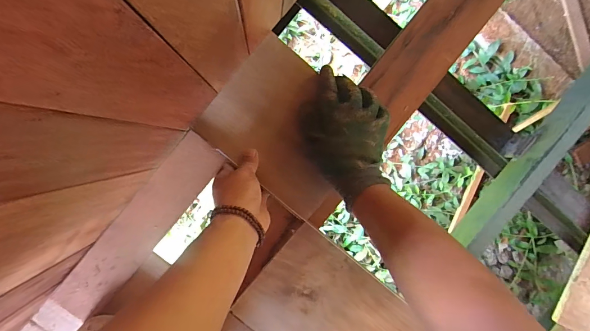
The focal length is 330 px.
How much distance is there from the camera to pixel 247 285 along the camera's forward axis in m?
0.472

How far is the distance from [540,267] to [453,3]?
5.276ft

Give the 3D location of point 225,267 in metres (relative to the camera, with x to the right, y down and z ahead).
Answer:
(-0.069, 0.100, 0.321)

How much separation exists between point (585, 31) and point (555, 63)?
0.250 metres

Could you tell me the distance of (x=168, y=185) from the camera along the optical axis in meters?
0.439

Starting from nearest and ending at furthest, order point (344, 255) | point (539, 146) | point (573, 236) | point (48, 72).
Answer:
point (48, 72)
point (344, 255)
point (539, 146)
point (573, 236)

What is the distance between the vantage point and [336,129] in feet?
1.349

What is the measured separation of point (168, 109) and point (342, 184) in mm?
216

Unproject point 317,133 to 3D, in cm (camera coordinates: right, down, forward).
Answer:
(3.0, -4.2, 43.6)

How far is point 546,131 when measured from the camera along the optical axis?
1.801 ft

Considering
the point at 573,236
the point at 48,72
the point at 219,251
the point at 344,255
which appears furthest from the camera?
the point at 573,236

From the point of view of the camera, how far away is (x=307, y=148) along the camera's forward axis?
44.6 centimetres

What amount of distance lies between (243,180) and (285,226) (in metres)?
0.119

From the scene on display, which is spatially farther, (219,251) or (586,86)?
(586,86)

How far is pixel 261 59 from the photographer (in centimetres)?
44.9

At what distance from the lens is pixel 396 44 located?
48.2cm

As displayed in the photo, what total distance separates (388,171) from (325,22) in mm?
974

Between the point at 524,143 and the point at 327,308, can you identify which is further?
the point at 524,143

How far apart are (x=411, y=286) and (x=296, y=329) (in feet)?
0.770

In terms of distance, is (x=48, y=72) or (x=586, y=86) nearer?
(x=48, y=72)

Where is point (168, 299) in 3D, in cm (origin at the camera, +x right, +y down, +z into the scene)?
(-10.5, 11.1, 27.0)

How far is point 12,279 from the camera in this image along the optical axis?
0.928ft

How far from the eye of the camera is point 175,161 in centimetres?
43.7
